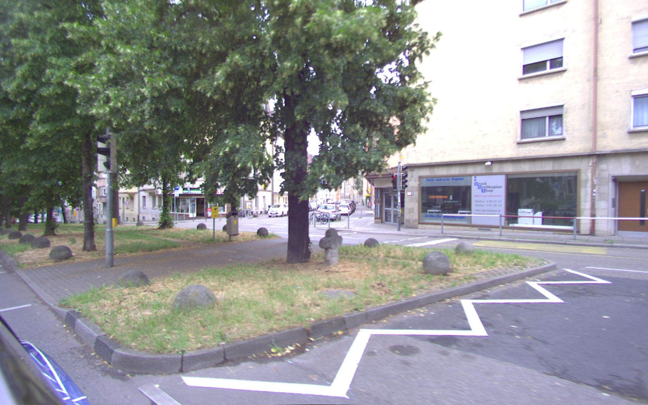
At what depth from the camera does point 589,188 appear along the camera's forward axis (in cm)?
1408

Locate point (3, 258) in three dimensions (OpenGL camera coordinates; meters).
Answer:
(-8.89, -1.57, -9.48)

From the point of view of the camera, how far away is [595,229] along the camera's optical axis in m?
13.8

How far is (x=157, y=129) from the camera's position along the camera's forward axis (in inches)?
294

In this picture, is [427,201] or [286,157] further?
[427,201]

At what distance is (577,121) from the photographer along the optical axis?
47.1 ft

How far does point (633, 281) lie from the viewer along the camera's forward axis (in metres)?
6.08

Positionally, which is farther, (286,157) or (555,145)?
(555,145)

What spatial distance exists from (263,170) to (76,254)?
695cm

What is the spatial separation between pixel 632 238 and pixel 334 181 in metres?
13.7

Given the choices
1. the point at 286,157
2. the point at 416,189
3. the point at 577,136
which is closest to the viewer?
the point at 286,157

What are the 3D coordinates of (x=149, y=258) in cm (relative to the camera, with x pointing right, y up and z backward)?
(-468, -153, -929)

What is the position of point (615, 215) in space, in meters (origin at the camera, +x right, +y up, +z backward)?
(12.07, -0.55, -13.72)

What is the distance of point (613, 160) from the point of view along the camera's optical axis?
1359 cm

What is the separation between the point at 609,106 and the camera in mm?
13710

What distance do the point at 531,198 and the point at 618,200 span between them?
5726 mm

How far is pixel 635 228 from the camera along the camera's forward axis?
13582 millimetres

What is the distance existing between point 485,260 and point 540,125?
11.2 m

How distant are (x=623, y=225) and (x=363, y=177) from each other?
1392cm

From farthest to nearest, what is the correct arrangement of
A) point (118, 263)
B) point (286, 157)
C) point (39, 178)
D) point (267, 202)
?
point (267, 202) → point (39, 178) → point (118, 263) → point (286, 157)

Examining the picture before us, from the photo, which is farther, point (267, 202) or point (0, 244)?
point (267, 202)

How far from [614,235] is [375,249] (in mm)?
10957

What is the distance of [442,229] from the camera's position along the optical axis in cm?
1804
